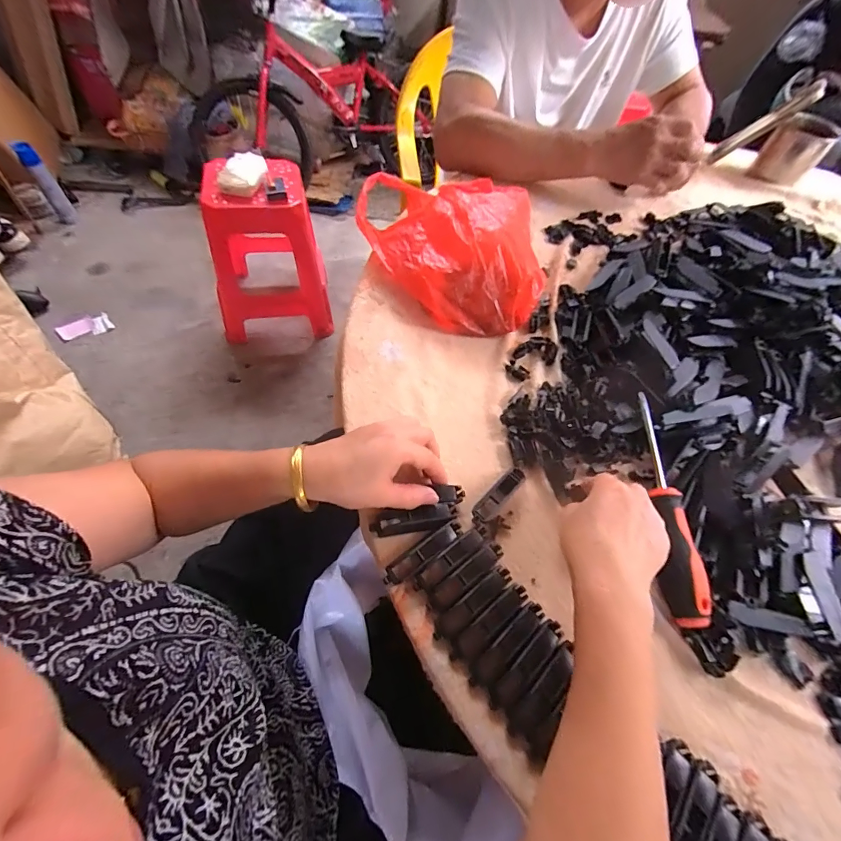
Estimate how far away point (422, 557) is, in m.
0.327
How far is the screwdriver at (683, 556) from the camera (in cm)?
35.7
